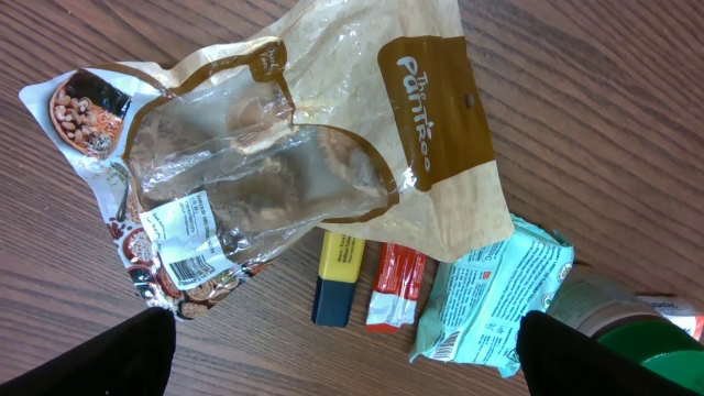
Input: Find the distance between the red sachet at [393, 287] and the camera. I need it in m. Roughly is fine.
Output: Looks like 0.23 m.
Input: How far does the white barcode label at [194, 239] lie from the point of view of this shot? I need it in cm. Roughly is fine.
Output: I'd estimate 18 cm.
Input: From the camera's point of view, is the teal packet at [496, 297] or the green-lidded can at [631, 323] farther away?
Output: The teal packet is further away.
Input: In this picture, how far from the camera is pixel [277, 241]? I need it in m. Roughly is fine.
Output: It's 0.19 m away.
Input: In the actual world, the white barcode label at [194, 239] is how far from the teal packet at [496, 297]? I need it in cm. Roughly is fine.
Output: Approximately 18 cm.
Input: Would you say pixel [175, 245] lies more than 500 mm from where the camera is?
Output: Nope
